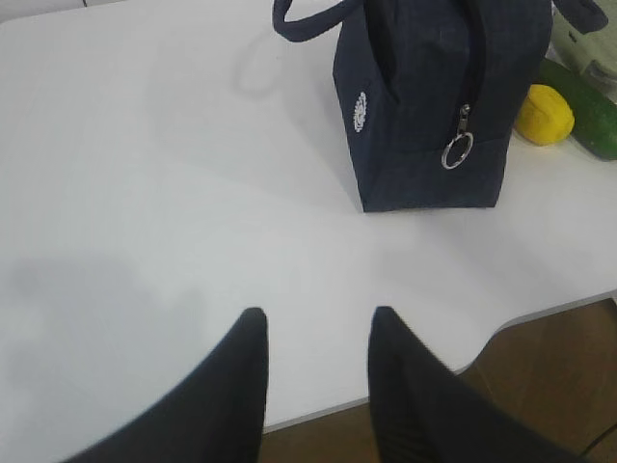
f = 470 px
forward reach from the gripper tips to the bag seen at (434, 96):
9.0 inches
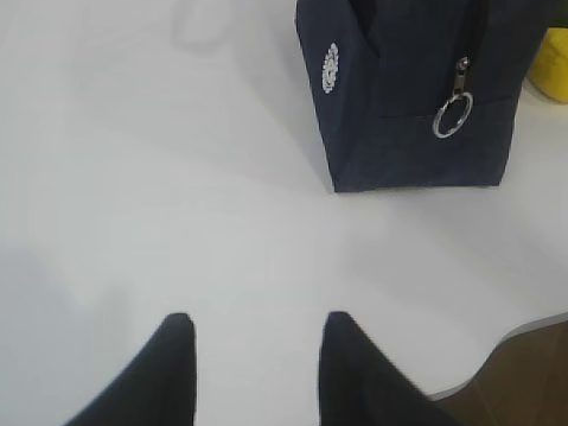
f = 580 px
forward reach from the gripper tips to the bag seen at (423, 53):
8.9 inches
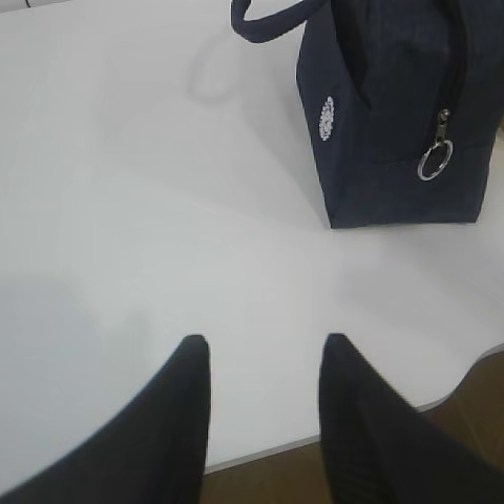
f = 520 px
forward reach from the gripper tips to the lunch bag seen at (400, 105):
8.9 inches
